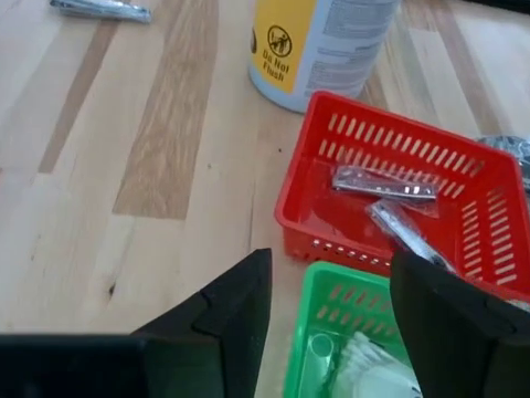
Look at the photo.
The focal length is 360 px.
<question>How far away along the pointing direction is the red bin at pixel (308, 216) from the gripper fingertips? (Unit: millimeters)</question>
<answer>139</answer>
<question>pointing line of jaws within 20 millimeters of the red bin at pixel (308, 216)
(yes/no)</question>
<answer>no</answer>
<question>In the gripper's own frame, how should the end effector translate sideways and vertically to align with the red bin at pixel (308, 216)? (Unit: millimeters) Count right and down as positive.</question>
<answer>[-3, 44]</answer>
